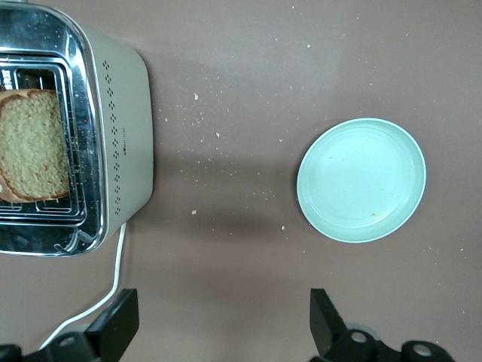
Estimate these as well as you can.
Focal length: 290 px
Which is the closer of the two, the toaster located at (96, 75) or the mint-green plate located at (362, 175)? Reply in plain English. Looking at the toaster located at (96, 75) and the mint-green plate located at (362, 175), what sits nearer the lens is the toaster.
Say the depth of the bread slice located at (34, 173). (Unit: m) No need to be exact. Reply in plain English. Along the camera's viewing axis, the bread slice located at (34, 173) is 0.27 m out.
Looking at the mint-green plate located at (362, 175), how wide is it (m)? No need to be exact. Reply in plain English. For the mint-green plate located at (362, 175), the width is 0.20 m.
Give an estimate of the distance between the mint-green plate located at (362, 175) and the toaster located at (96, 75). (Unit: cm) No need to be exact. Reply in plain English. The real-world distance between the mint-green plate located at (362, 175) and the toaster located at (96, 75) is approximately 39 cm.
